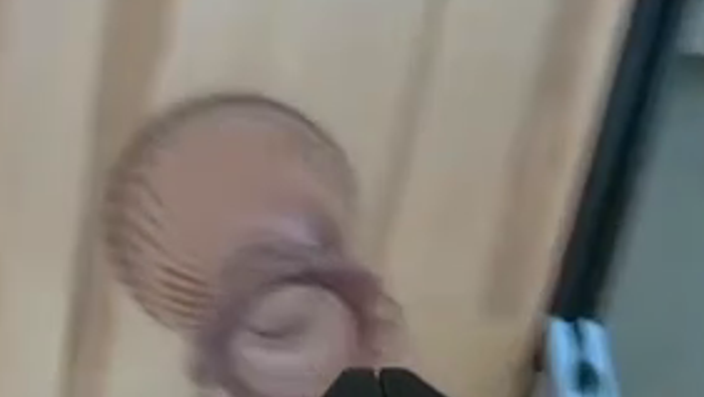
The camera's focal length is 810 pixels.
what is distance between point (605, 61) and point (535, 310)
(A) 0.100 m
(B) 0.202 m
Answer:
(A)
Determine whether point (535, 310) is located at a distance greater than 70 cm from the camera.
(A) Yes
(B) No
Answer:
(B)
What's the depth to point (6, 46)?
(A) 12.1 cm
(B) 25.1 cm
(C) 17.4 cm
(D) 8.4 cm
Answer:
(B)
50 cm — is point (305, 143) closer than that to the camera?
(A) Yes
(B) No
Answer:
(A)
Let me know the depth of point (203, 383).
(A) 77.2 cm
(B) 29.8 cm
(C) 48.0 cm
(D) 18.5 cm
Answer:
(B)
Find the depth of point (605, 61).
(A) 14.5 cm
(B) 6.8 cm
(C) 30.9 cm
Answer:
(C)
